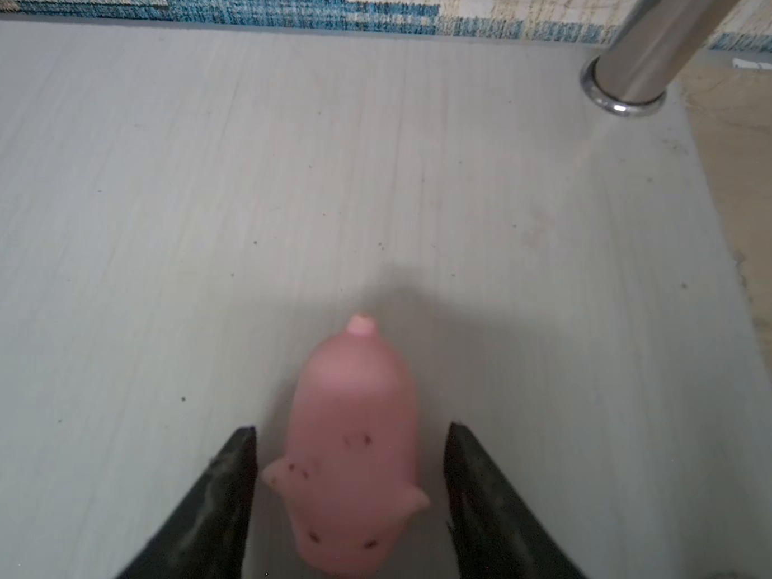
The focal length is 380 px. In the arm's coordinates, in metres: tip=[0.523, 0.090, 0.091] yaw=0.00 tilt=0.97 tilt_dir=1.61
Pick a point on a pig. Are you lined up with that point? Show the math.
Pig: pixel (353, 448)
Where the gripper would land if lowered vertically: (347, 454)
Offset right in the image ≈ 0.002 m
Offset up in the image ≈ 0.001 m
Image right, in the arm's axes = (cos(yaw), sin(yaw)) = (cos(0.00), sin(0.00)) = (1.000, 0.000)
Image up, in the arm's axes = (-sin(yaw), cos(yaw)) = (0.000, 1.000)
Move = offset right × image right + offset up × image up = 0.002 × (1.000, 0.000) + 0.001 × (0.000, 1.000) = (0.002, 0.001) m
New position = tip + move = (0.523, 0.090) + (0.002, 0.001) = (0.525, 0.091) m
Distance to move = √(0.002² + 0.001²) = 0.002 m
Lined up (within 0.02 m)? 0.002 < 0.02, so yes
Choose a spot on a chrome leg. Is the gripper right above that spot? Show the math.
Chrome leg: pixel (663, 23)
Where the gripper would land if lowered vertically: (347, 454)
Offset right in the image ≈ 0.102 m
Offset up in the image ≈ 0.113 m
Image right, in the arm's axes = (cos(yaw), sin(yaw)) = (cos(0.00), sin(0.00)) = (1.000, 0.000)
Image up, in the arm's axes = (-sin(yaw), cos(yaw)) = (0.000, 1.000)
Move = offset right × image right + offset up × image up = 0.102 × (1.000, 0.000) + 0.113 × (0.000, 1.000) = (0.102, 0.113) m
New position = tip + move = (0.523, 0.090) + (0.102, 0.113) = (0.625, 0.203) m
Distance to move = √(0.102² + 0.113²) = 0.152 m
Lined up (within 0.02 m)? 0.152 ≥ 0.02, so no
